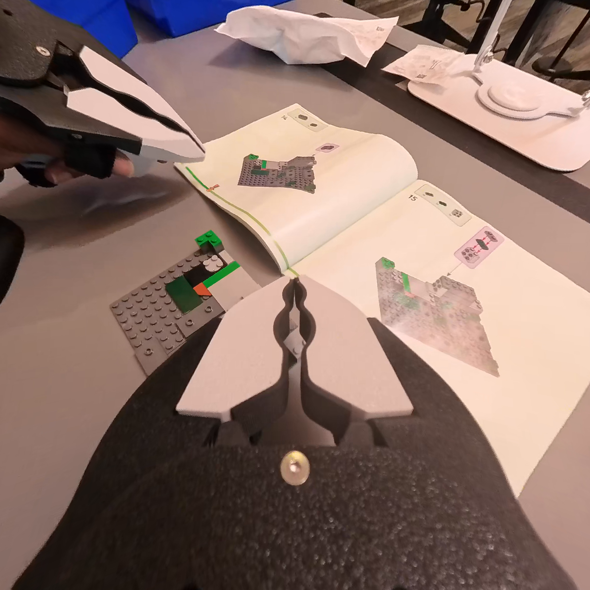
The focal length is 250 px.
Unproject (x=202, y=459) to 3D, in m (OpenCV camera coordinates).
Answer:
(-0.019, 0.034, 0.051)

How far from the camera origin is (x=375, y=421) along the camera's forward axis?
0.204 ft

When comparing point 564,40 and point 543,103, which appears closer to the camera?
point 543,103

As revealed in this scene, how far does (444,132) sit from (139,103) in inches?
12.44

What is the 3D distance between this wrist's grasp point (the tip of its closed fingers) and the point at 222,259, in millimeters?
90

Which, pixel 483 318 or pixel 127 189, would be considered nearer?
pixel 483 318

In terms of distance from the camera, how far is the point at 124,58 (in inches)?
14.78

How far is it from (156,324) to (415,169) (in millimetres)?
273

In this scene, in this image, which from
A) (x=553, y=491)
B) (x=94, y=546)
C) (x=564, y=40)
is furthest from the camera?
(x=564, y=40)

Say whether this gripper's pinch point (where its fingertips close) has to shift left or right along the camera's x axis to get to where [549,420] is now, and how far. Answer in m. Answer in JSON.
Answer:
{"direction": "right", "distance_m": 0.160}

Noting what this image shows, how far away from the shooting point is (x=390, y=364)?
77 millimetres

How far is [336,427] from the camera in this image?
71 millimetres

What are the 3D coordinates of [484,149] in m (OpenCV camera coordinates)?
(0.212, -0.163, 0.277)

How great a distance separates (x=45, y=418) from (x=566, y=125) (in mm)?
569

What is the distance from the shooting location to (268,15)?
0.31 meters

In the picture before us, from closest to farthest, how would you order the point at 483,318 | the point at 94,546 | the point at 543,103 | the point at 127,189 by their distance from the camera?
the point at 94,546, the point at 483,318, the point at 127,189, the point at 543,103

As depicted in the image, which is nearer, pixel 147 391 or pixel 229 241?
pixel 147 391

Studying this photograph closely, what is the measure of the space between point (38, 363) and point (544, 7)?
2105 mm

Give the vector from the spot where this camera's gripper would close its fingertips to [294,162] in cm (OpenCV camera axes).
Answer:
(-0.1, -12.6, 10.7)

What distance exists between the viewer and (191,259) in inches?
8.17

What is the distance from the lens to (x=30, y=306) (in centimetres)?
19.3

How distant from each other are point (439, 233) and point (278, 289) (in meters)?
0.18

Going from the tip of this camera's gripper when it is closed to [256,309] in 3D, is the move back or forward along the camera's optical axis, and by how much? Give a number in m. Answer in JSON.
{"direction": "back", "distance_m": 0.044}

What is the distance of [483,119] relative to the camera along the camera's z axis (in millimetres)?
297

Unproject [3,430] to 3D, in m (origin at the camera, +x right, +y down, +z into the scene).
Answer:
(-0.183, 0.085, 0.155)

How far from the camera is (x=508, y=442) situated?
0.494ft

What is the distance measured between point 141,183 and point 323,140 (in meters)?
0.20
